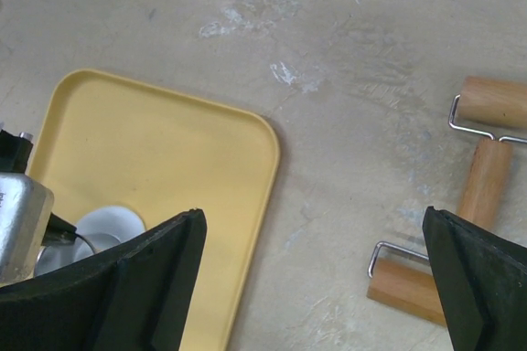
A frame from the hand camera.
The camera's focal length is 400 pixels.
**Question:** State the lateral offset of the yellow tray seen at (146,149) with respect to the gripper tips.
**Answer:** left: 14.8 cm

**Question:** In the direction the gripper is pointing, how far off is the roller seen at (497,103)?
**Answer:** 11.4 cm

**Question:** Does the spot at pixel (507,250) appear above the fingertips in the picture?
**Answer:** no

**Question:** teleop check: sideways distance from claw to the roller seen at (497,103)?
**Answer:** right: 12.0 cm

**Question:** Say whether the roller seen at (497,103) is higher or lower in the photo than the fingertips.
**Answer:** higher

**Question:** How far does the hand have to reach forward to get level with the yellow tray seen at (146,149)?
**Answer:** 14.5 cm

